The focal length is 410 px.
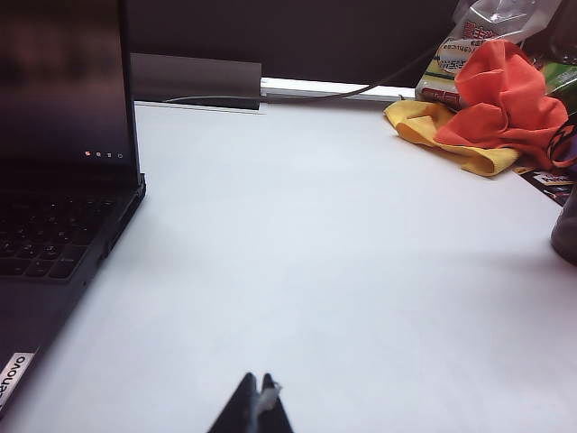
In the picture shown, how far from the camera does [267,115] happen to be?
2.159ft

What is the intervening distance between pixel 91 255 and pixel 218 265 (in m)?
0.09

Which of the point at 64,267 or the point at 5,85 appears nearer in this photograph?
the point at 64,267

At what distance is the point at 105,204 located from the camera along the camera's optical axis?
0.36 metres

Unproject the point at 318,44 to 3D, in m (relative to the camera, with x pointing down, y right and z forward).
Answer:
(-0.300, 0.044, 0.723)

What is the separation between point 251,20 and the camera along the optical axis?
696mm

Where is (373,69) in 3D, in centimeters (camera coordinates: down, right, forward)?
(-26.7, 14.6, 75.1)

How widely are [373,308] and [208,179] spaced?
241 mm

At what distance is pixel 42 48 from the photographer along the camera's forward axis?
0.34 m

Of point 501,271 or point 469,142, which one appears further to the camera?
point 469,142

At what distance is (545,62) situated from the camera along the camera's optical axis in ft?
2.08

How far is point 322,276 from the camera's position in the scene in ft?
1.09

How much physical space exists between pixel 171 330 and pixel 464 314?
0.699 ft

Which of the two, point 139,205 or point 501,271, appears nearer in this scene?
point 501,271

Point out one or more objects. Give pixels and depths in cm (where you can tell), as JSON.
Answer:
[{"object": "yellow cloth", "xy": [433, 131], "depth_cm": 61.7}, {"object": "cable", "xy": [310, 97]}, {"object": "orange cloth", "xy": [500, 95], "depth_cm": 56.1}]

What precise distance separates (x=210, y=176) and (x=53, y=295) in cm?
22.9

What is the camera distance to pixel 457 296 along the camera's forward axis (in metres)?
0.33

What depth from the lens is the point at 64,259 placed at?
297 millimetres
